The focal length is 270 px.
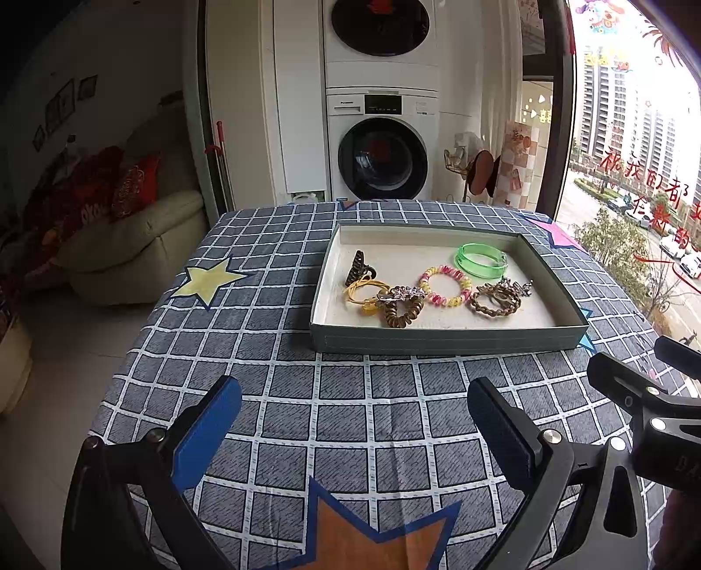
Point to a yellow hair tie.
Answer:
(366, 292)

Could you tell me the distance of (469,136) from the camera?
1.15 m

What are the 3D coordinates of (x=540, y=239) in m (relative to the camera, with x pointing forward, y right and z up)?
(0.427, 0.367, 0.119)

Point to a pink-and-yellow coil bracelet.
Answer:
[445,286]

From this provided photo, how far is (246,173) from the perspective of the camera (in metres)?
1.06

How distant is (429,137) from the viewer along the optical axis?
49.21 inches

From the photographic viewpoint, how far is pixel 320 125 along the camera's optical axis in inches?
48.08

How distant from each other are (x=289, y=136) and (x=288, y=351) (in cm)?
140.9

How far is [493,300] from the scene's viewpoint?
0.29 metres

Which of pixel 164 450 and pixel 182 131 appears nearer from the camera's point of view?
pixel 164 450

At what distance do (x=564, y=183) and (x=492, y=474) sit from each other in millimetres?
1397

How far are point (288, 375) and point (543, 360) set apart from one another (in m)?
0.25

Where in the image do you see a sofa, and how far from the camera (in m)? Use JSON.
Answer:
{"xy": [132, 246], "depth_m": 0.803}

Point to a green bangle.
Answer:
(481,260)

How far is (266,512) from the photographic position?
0.438ft

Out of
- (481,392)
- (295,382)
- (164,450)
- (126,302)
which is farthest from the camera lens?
(126,302)

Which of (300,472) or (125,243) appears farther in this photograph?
(125,243)

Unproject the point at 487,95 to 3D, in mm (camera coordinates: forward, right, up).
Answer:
(1031, 737, 1124)

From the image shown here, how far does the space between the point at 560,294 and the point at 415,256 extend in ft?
0.67

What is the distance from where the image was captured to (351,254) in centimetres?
37.6

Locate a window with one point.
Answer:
(635,176)

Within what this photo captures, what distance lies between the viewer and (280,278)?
34.0 centimetres

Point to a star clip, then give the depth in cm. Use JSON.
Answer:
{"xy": [409, 291], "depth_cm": 27.5}
